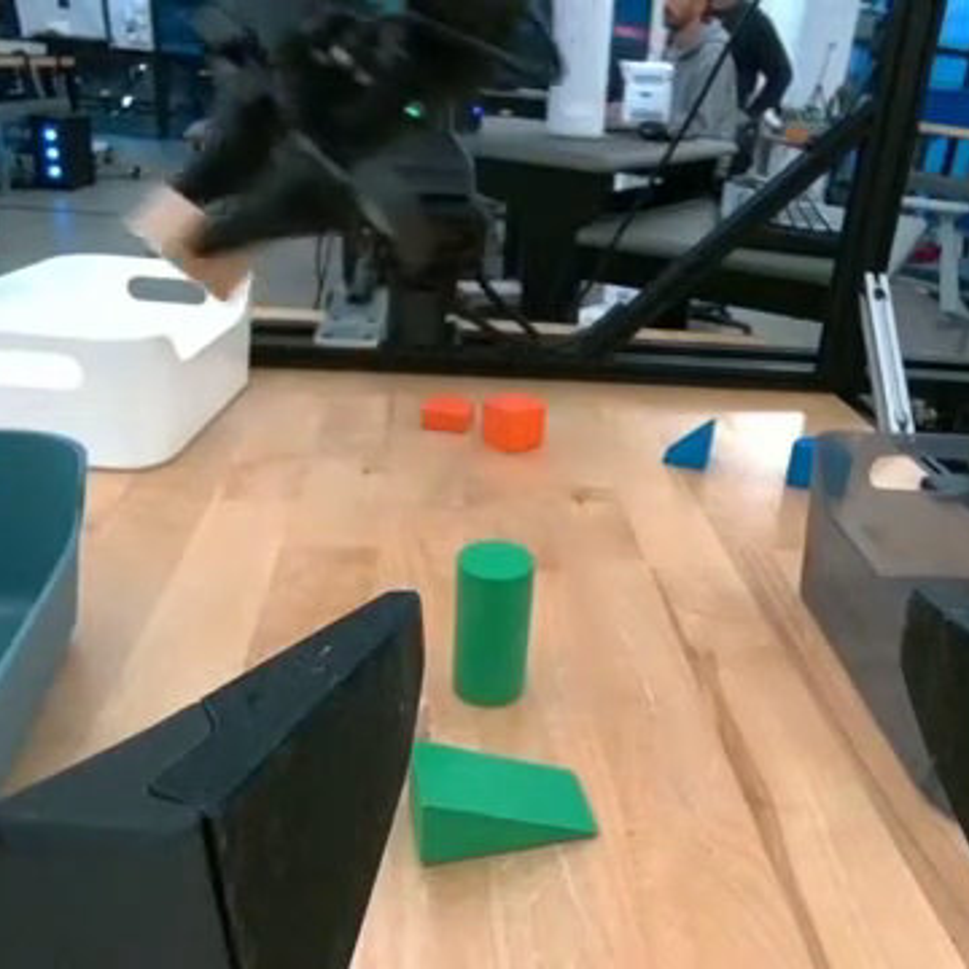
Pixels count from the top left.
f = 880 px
If this photo were turned upside down, which would then appear higher in it: the green wedge or the green cylinder at <491, 620>?
The green wedge
Sorting the green cylinder at <491, 620> and the green wedge by pixel row counted from the top, smallest first, which ends up first in the list: the green wedge or the green cylinder at <491, 620>?
The green cylinder
